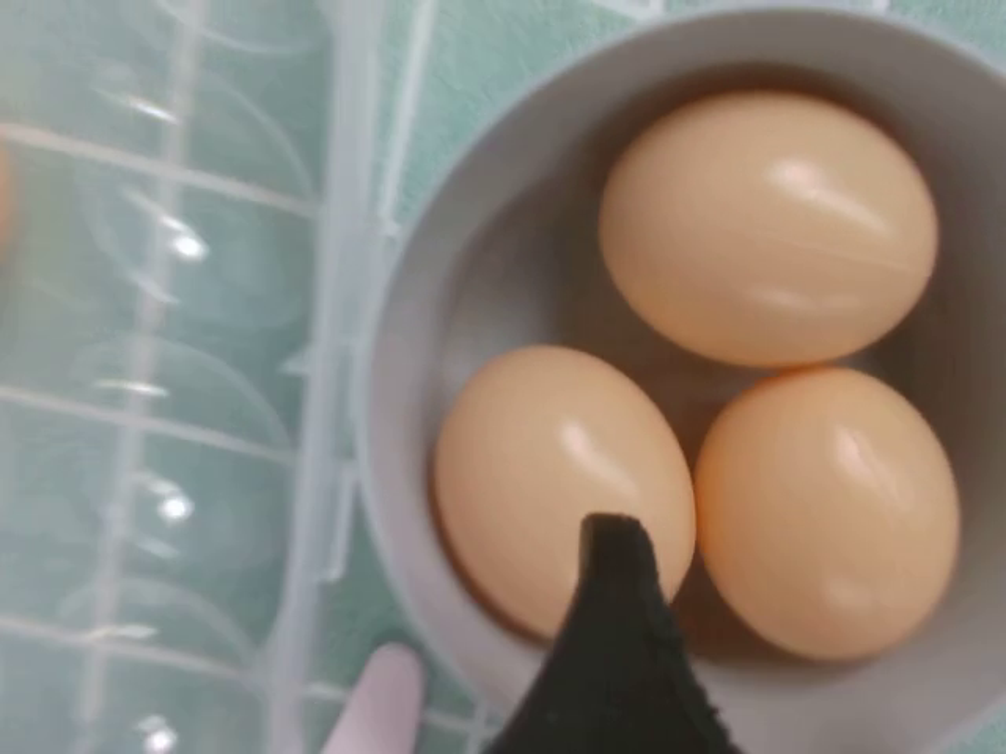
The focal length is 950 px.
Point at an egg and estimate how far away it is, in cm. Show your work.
Position in the image: (550, 440)
Edges: (440, 525), (679, 446)
Size in the image = sqrt((679 - 440)^2 + (525 - 446)^2) = 252 px
Real size ≈ 4.3 cm
Distance = focal length * real size / size in the image = 950 * 4.3 / 252 = 16.2 cm
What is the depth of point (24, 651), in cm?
20.6
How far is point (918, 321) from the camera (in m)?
0.179
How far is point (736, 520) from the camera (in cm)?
15.5
